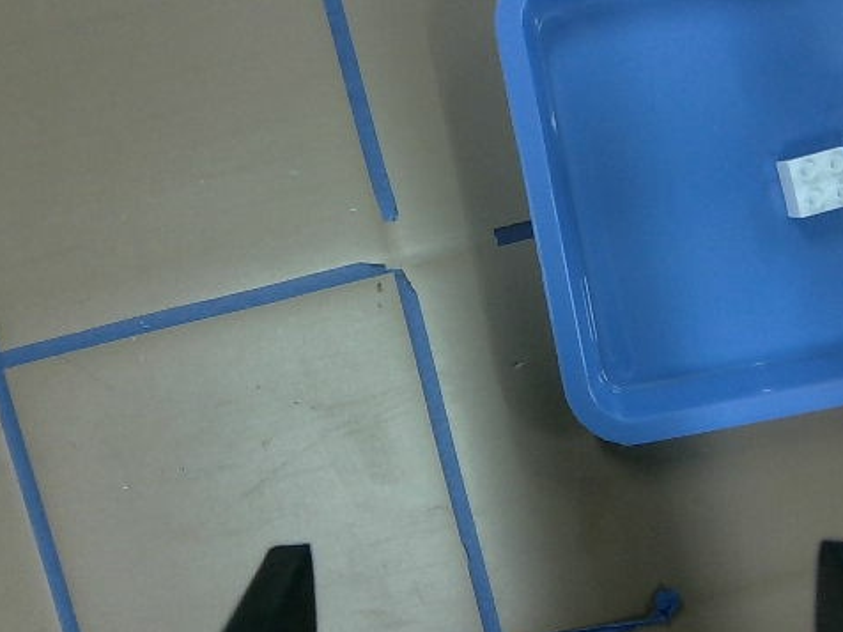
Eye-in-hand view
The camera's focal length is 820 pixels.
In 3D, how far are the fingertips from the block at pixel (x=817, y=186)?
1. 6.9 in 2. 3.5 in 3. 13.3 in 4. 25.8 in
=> 3
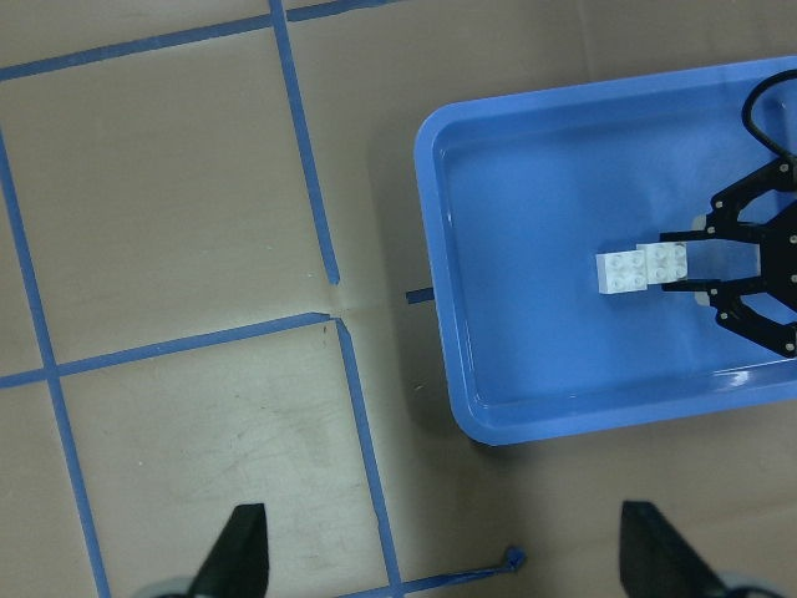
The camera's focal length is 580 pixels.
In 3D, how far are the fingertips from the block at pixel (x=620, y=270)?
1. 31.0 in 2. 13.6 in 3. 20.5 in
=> 2
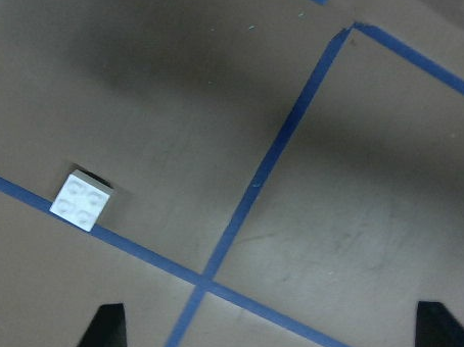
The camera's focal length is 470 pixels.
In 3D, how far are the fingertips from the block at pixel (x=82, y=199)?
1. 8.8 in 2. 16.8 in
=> 1
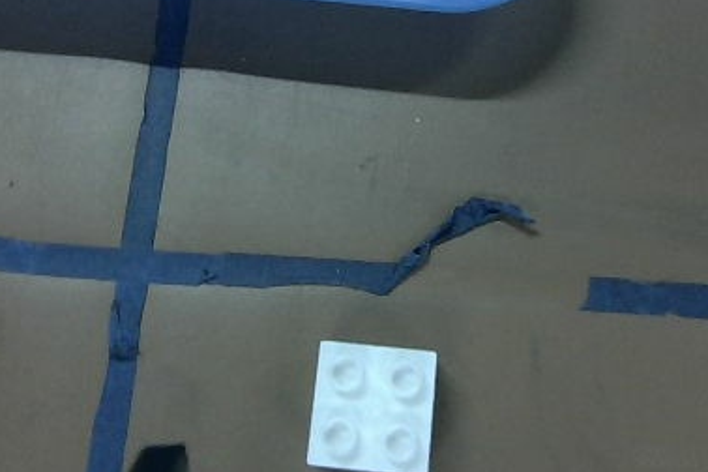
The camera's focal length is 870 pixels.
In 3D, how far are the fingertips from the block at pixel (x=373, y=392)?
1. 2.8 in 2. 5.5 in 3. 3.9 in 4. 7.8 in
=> 1
